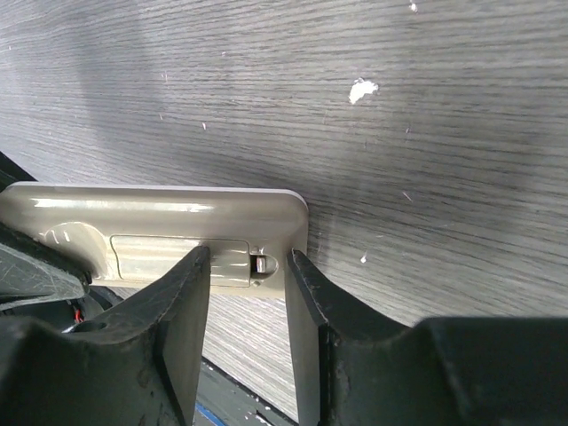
<question>Which one's nearer, the spot at (118, 254) or the spot at (382, 35)?</question>
<answer>spot at (382, 35)</answer>
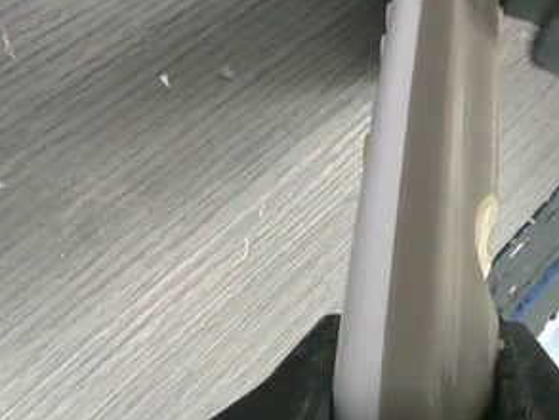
<question>Which one's nearer, the spot at (195, 352) or the spot at (542, 314)?</question>
<answer>spot at (195, 352)</answer>
